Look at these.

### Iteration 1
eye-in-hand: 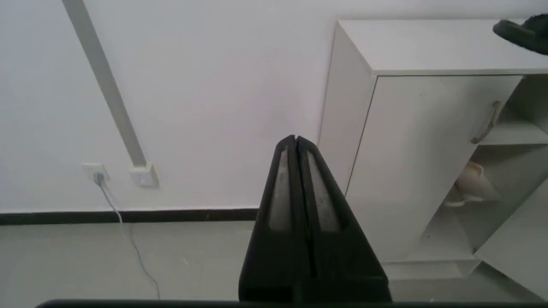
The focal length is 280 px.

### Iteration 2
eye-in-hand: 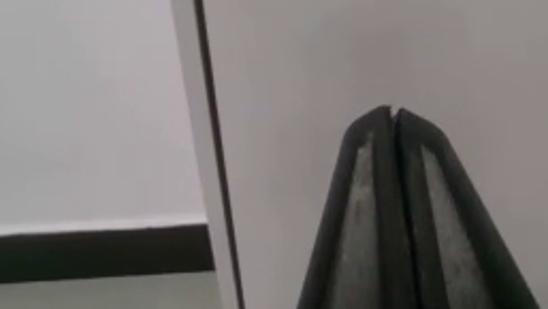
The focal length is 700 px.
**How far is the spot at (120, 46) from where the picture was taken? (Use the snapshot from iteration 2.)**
27.3 inches

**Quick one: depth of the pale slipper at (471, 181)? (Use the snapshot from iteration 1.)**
37.0 inches

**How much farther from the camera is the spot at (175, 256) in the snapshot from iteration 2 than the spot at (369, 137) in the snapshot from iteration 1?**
11.4 inches

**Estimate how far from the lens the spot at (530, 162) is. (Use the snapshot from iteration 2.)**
15.2 inches

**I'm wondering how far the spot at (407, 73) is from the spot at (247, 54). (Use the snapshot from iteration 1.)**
17.7 inches

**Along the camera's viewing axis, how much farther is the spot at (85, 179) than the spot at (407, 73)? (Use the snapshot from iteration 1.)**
23.8 inches

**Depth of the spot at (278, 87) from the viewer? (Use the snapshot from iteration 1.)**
33.7 inches

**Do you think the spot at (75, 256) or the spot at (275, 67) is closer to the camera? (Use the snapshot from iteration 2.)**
the spot at (275, 67)

